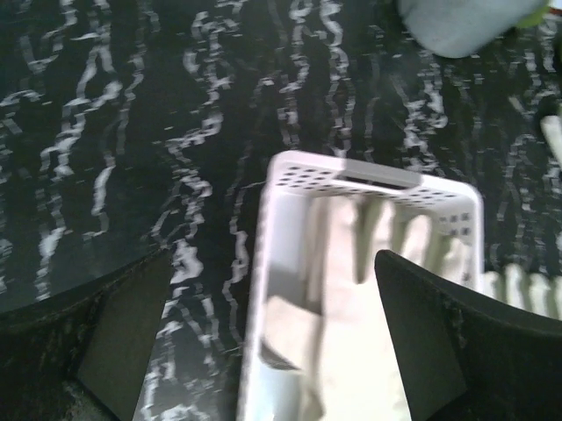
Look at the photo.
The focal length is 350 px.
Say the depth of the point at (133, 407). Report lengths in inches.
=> 4.4 in
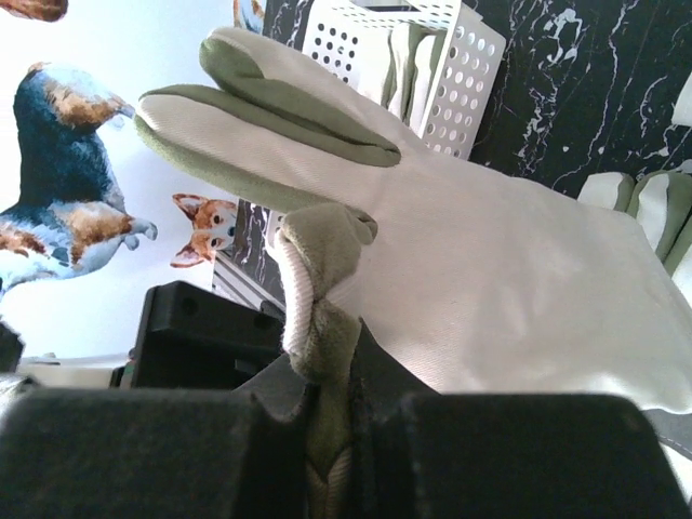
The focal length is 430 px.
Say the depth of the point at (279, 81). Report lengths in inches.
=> 6.0 in
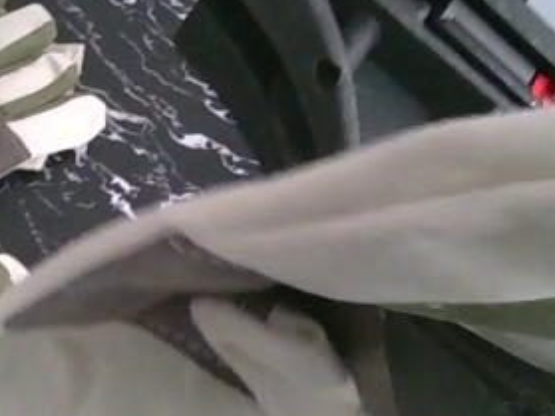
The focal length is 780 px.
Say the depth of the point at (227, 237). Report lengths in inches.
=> 4.7 in
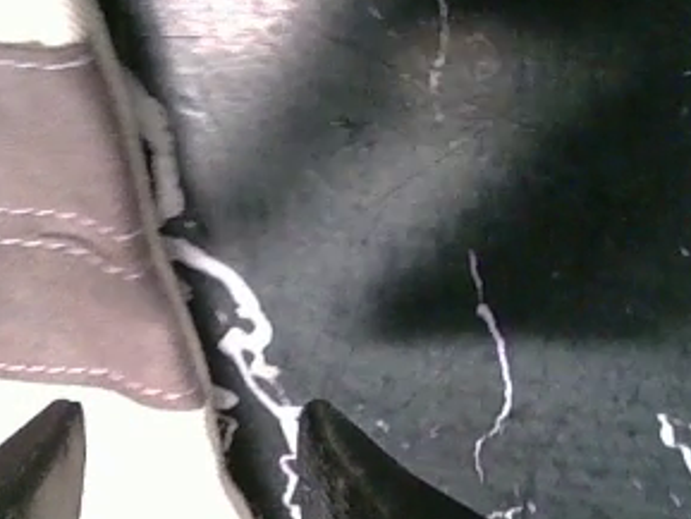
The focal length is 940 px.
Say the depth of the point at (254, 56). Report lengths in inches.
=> 4.9 in
